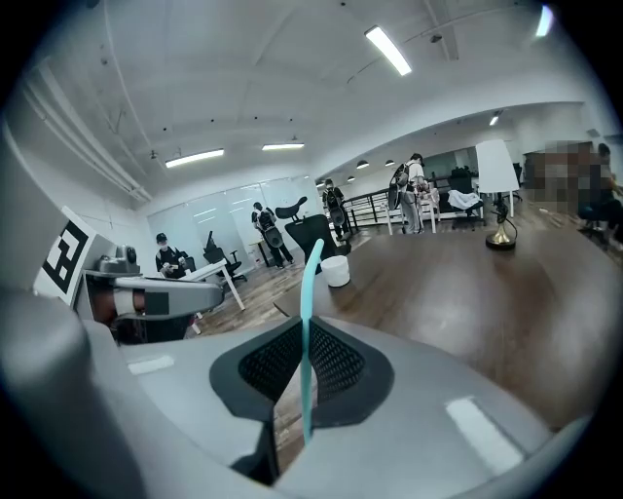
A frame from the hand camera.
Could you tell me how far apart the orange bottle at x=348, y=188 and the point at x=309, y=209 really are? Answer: Can't see any orange bottle.
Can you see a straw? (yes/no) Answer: Yes.
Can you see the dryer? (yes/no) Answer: No.
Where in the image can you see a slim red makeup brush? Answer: Not in the image.
